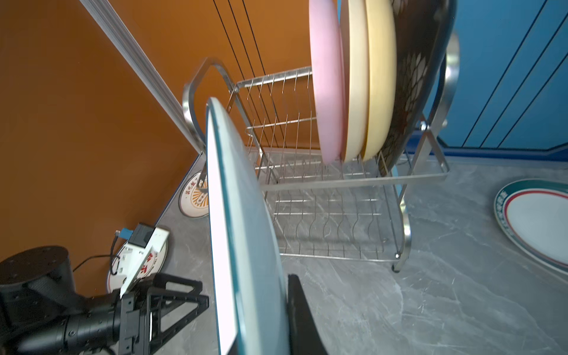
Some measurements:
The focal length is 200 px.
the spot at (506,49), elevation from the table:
10.1 in
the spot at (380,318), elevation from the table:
0.0 in
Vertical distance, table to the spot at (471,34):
11.5 in
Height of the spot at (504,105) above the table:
5.4 in
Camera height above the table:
20.5 in
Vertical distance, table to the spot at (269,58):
11.7 in
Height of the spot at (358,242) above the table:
0.0 in
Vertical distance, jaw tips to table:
16.5 in
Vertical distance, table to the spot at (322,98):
16.0 in
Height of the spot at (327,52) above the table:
17.1 in
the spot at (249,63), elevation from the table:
11.6 in
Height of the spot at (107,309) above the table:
11.3 in
